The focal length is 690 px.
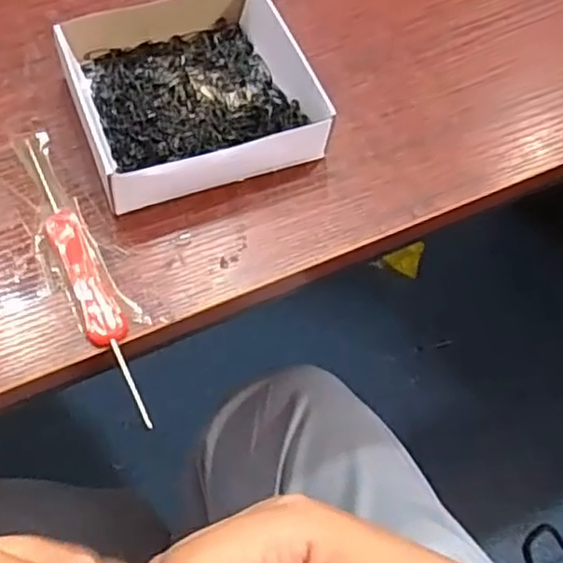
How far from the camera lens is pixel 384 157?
13.07 inches

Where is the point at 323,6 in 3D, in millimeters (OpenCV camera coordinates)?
(20, -147, 376)

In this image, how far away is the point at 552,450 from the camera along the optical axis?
110.1cm

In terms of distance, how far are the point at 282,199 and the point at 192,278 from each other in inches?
2.32

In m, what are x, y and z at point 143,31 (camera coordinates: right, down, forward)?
(-0.072, -0.129, 0.349)

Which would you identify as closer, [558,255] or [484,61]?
[484,61]

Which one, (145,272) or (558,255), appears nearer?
(145,272)

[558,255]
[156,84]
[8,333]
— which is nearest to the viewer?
[8,333]

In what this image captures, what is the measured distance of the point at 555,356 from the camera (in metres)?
1.145

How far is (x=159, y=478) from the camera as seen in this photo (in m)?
0.930

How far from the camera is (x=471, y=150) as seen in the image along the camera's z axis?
340mm

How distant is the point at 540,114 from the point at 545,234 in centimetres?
87.8

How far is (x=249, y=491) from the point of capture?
1.590 feet

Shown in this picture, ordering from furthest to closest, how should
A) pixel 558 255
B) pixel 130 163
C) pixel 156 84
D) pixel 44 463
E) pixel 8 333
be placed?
1. pixel 558 255
2. pixel 44 463
3. pixel 156 84
4. pixel 130 163
5. pixel 8 333

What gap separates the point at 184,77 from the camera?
34.2cm

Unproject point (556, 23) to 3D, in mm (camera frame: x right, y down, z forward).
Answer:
(143, -137, 390)

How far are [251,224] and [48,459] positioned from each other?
674 mm

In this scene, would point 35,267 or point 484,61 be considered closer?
point 35,267

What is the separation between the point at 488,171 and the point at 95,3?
0.734ft

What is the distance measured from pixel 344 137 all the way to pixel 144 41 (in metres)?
0.115

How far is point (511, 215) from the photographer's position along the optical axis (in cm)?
120.9

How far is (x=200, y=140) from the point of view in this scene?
0.314 metres

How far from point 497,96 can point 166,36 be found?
169mm
